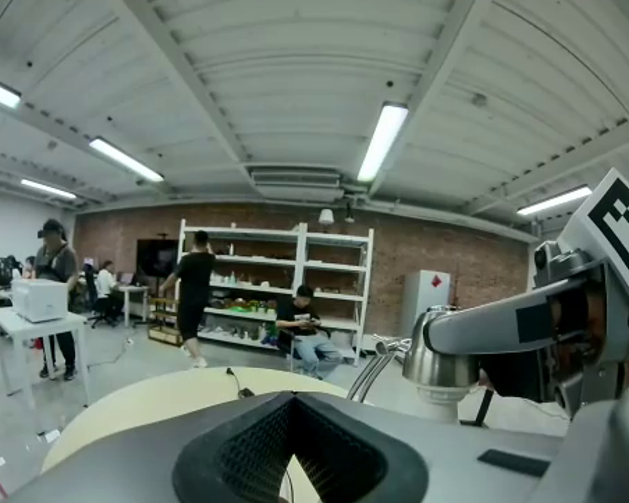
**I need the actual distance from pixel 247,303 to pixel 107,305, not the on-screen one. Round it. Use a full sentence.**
As the crow flies, pixel 247,303 to pixel 107,305 is 8ft.

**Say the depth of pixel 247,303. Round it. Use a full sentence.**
Along the camera's viewing axis, pixel 247,303 is 10ft out.

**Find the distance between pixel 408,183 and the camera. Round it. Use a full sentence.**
The range from the camera to pixel 408,183 is 11ft.

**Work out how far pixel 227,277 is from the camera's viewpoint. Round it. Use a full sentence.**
The range from the camera to pixel 227,277 is 10ft.

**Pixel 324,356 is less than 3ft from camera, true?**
no

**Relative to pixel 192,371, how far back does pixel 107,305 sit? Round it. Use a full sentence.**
The range offset of pixel 107,305 beyond pixel 192,371 is 6ft.

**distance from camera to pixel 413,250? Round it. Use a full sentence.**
The camera is separated from pixel 413,250 by 12ft.

